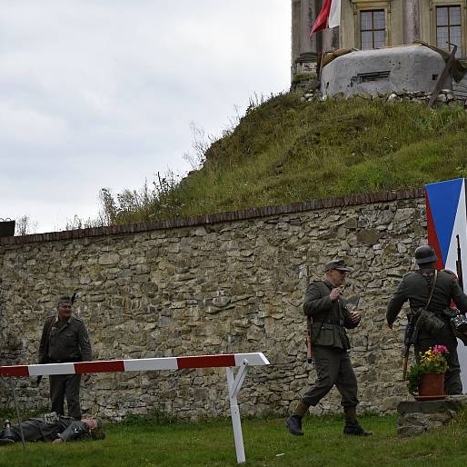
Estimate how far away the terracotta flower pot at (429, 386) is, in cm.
1093.8
